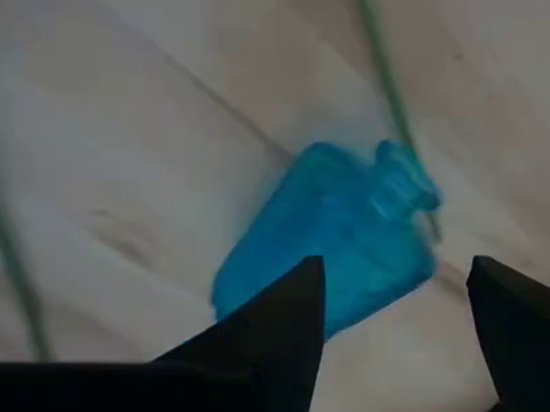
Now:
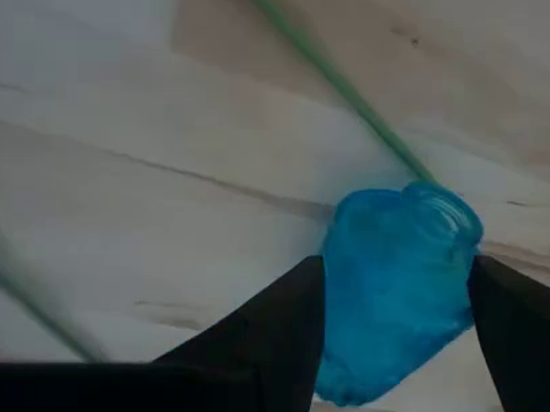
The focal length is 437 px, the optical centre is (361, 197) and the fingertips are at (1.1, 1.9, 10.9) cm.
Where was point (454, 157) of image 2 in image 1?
[444, 163]
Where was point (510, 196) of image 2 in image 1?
[474, 221]
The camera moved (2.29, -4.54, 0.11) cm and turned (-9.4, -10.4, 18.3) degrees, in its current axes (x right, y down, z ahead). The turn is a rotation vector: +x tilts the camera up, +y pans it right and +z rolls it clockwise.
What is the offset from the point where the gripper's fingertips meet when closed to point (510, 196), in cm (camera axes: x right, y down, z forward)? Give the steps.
In image 1: (474, 221)
Lens distortion: small
Without the rotation = (474, 221) rotated by (9.4, 10.4, -18.3) degrees = (555, 96)
Parallax in y = 96 - 196 = -100 px
Pixels from centre = 96 - 197 = -101 px
Depth = (focal length * move down - pixels from centre * move ahead) / parallax = (437 * (-4.54) - (-101) * 0.11) / (-100) = (-1983.98 - (-11.11)) / (-100) = -1972.87 / (-100) = 19.7 cm
Right of the camera = (x - centre x) * depth / focal length = (510 - 361) * 19.7 / 437 = 6.7 cm
Down from the camera = (y - centre y) * depth / focal length = (196 - 197) * 19.7 / 437 = 0.0 cm
From the fingertips = (right, down, depth) - fingertips = (6.7, 0.0, 19.7) - (1.1, 1.9, 10.9) = (5.6, -1.9, 8.8) cm
If I closed now, would that point be between the fingertips? no
